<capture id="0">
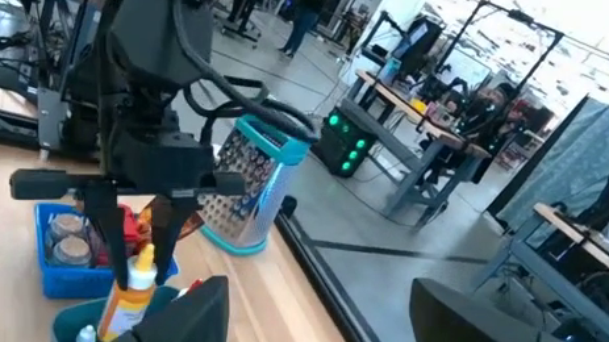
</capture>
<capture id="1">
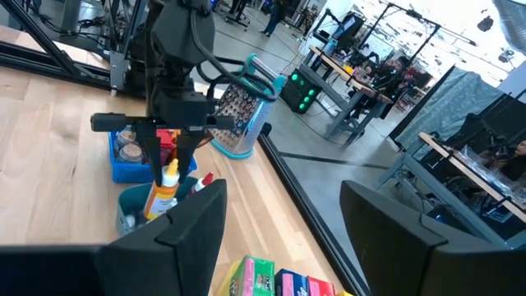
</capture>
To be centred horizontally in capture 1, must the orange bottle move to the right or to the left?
right
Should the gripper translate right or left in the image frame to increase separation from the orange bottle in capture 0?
right
